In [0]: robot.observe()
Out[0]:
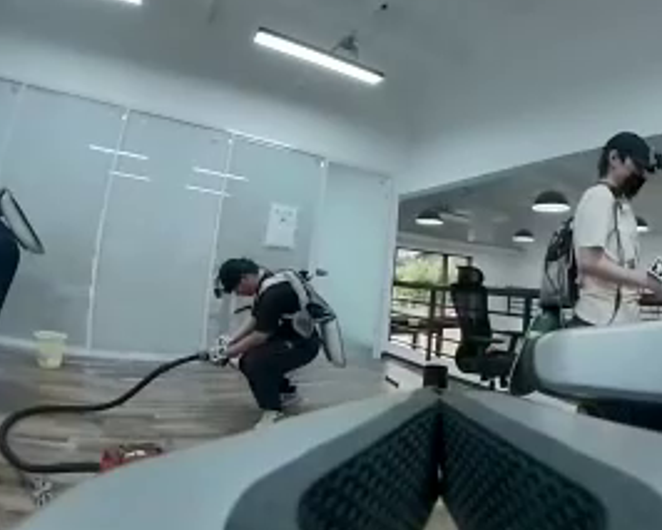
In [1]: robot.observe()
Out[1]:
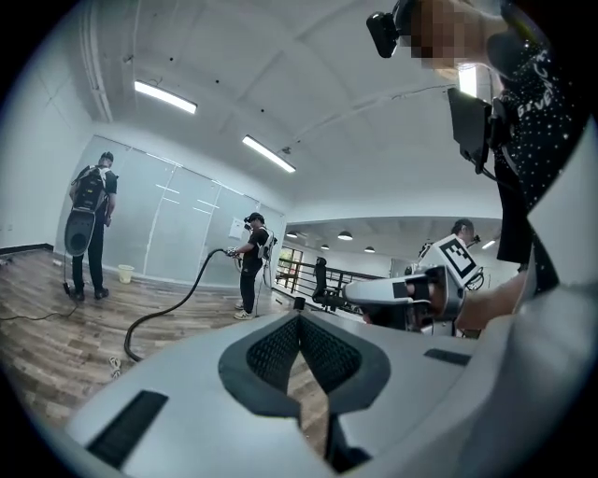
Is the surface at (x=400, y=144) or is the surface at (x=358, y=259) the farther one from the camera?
the surface at (x=358, y=259)
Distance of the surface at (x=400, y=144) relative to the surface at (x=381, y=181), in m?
1.02 metres
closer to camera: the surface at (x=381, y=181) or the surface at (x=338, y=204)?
the surface at (x=381, y=181)
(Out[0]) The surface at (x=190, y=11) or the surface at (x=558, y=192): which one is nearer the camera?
the surface at (x=190, y=11)
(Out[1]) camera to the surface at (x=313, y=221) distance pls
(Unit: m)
3.93 metres
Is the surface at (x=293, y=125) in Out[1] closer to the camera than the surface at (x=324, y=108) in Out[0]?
yep
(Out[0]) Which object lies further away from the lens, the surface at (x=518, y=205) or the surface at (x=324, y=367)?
the surface at (x=518, y=205)
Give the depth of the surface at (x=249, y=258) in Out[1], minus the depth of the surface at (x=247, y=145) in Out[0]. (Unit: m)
-2.22 metres
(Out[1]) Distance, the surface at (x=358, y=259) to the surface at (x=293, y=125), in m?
4.96 metres
